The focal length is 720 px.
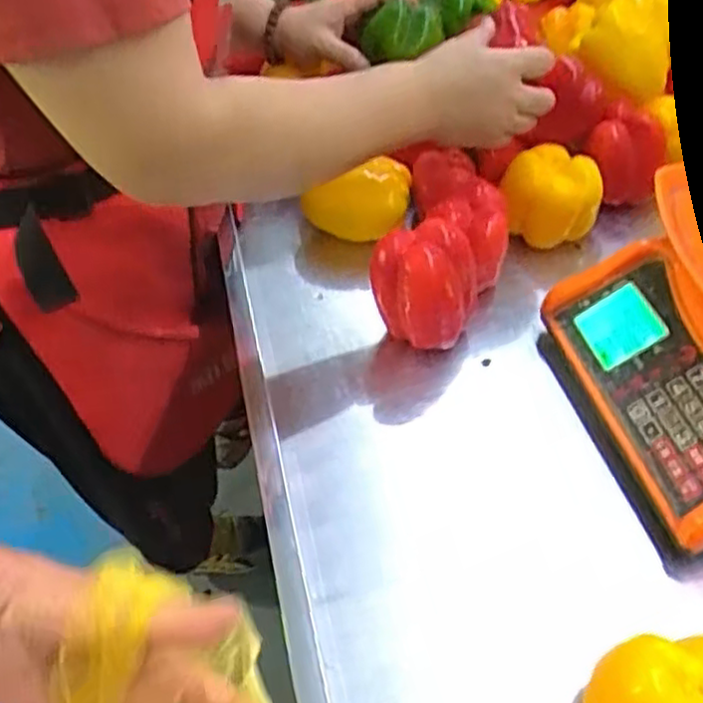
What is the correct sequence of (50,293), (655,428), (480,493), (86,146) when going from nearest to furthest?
(86,146)
(655,428)
(50,293)
(480,493)

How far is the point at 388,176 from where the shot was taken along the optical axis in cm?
67.8

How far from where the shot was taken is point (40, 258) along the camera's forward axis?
0.559 m

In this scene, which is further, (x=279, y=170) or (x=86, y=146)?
(x=279, y=170)

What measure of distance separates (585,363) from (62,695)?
426 millimetres

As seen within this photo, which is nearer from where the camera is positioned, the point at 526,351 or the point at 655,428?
the point at 655,428

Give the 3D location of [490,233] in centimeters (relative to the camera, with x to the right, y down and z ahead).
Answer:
(12.1, -10.3, 62.2)

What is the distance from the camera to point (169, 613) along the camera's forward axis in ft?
1.074

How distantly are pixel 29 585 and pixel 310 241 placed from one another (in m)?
0.459

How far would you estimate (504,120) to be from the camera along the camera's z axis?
1.993 ft

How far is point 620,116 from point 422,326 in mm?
324

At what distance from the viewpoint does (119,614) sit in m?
0.327

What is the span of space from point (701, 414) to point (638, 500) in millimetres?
75

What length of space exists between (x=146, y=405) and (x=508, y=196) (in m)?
0.408

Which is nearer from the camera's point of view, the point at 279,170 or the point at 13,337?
the point at 279,170

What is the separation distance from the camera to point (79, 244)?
55.9cm

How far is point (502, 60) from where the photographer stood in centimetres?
58.2

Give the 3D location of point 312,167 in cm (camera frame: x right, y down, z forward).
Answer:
(-2.9, -13.7, 53.4)

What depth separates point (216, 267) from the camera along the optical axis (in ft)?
2.223

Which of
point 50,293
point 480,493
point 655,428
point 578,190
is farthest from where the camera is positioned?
point 480,493

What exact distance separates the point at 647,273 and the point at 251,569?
39.89 inches

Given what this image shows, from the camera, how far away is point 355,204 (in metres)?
0.694

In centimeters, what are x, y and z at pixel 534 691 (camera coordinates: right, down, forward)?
(18.1, 33.6, 70.7)
